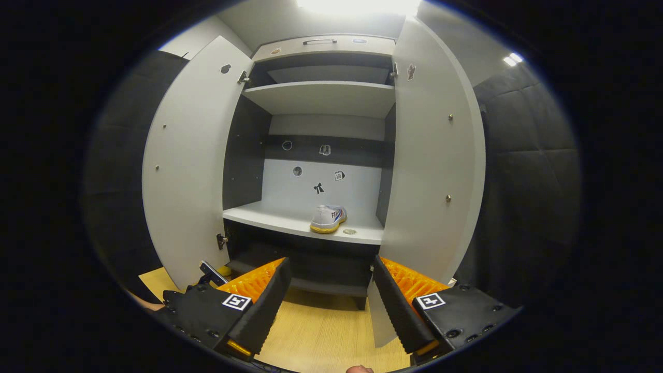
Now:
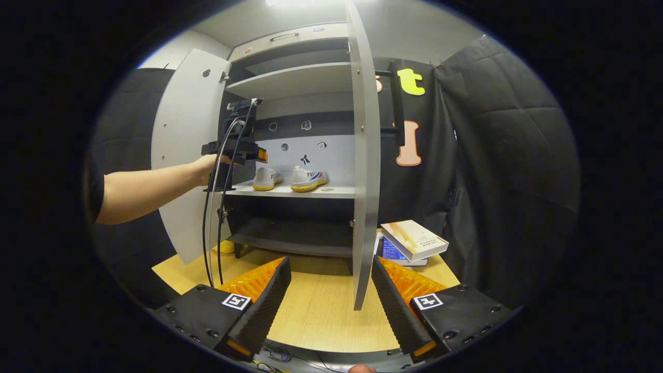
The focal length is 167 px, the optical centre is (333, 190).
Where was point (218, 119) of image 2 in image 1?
[229, 126]
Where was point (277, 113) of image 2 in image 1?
[294, 130]
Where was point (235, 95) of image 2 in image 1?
[251, 102]
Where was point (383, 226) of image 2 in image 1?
hidden
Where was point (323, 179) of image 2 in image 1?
[343, 217]
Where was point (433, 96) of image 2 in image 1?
hidden
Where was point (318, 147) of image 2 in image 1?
[335, 176]
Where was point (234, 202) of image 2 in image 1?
[236, 226]
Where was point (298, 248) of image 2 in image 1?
[305, 285]
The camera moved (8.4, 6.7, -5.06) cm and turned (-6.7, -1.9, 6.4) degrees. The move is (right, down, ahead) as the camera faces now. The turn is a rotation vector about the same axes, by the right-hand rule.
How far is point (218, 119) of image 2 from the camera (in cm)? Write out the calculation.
Same point in image 1: (229, 126)
Lens distortion: too large to triangulate
Depth by eye: about 43.8 cm
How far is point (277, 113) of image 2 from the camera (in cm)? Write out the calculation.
Same point in image 1: (294, 130)
Lens distortion: too large to triangulate
Depth by eye: about 67.4 cm
